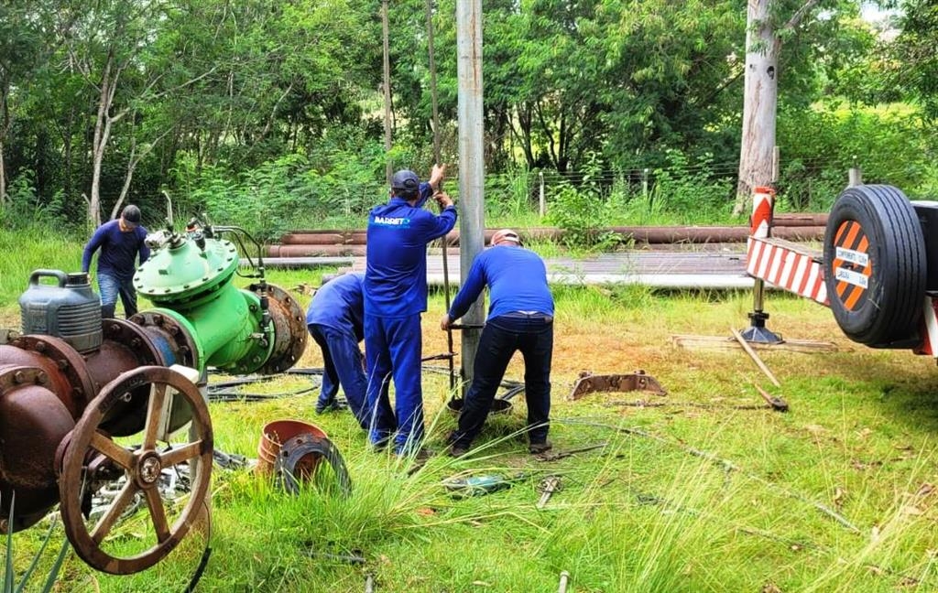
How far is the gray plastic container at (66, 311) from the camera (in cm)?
277.5
